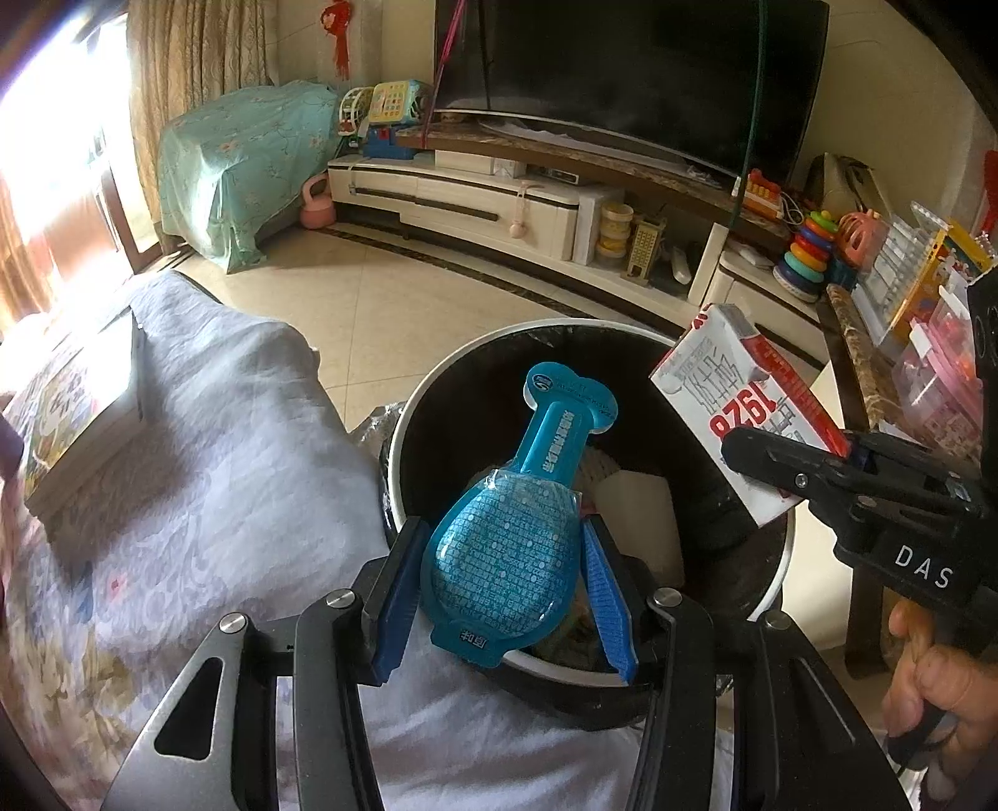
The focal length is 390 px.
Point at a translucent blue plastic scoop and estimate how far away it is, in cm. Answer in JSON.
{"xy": [500, 561], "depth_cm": 9.3}
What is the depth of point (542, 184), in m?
0.965
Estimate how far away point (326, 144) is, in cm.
119.9
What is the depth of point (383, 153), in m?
1.152
